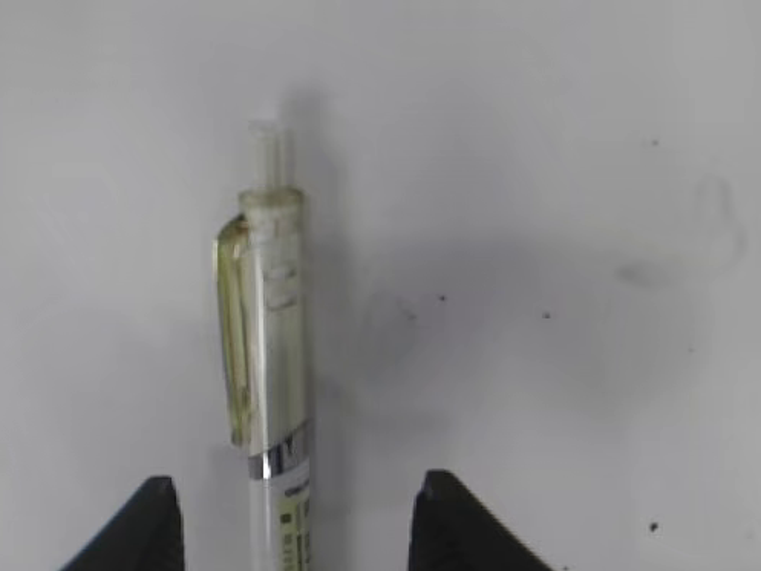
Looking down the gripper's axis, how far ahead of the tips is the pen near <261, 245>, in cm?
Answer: 2.0 centimeters
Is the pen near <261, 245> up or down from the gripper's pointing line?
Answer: up
